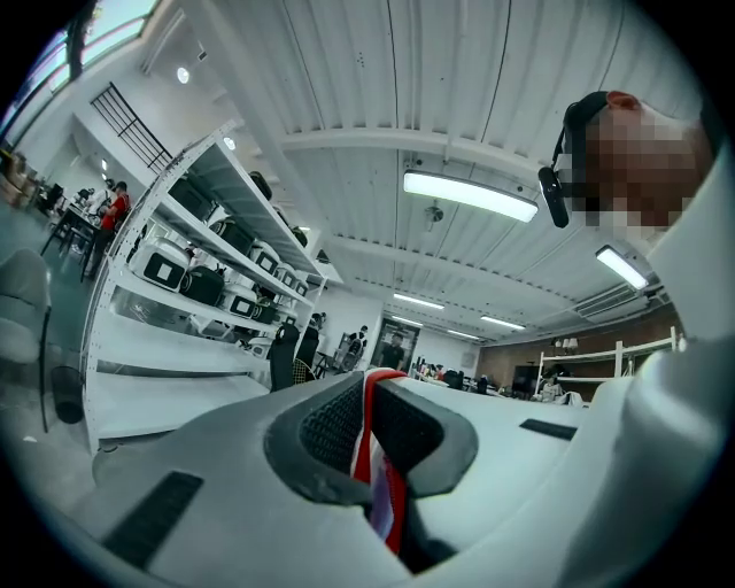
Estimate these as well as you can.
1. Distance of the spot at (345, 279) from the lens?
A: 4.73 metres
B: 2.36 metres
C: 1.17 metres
A
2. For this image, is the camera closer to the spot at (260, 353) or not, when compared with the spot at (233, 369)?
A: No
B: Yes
A
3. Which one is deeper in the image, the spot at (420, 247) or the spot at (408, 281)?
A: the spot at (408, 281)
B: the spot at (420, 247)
A
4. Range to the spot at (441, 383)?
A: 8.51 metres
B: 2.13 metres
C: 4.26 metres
C
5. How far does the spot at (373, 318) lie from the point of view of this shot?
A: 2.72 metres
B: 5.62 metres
B
